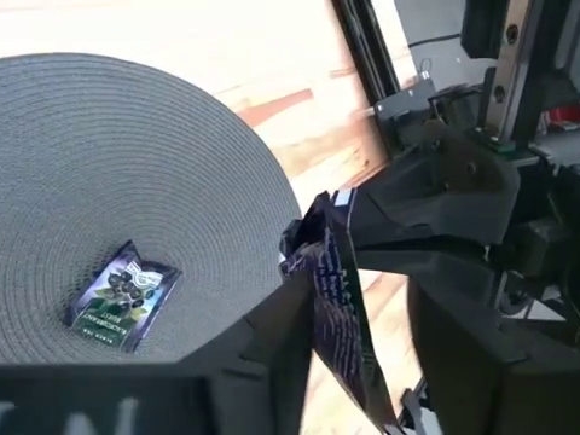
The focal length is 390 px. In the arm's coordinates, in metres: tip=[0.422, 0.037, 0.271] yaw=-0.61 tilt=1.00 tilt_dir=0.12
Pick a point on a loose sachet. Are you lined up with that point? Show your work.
Loose sachet: pixel (120, 297)
Spot straight below the gripper: (60, 307)
Gap right in the picture ≈ 0.036 m
Gap up in the picture ≈ 0.008 m
Picture right, in the arm's axes = (cos(yaw), sin(yaw)) = (cos(-0.61), sin(-0.61)) = (0.820, -0.573)
Picture up, in the arm's axes = (-sin(yaw), cos(yaw)) = (0.573, 0.820)
Move = gap right × picture right + gap up × picture up = 0.036 × (0.820, -0.573) + 0.008 × (0.573, 0.820) = (0.034, -0.014) m
Target = tip + move = (0.422, 0.037) + (0.034, -0.014) = (0.456, 0.023) m
Length of the move = √(0.034² + (-0.014)²) = 0.037 m
Lined up (within 0.02 m)? 0.037 ≥ 0.02, so no
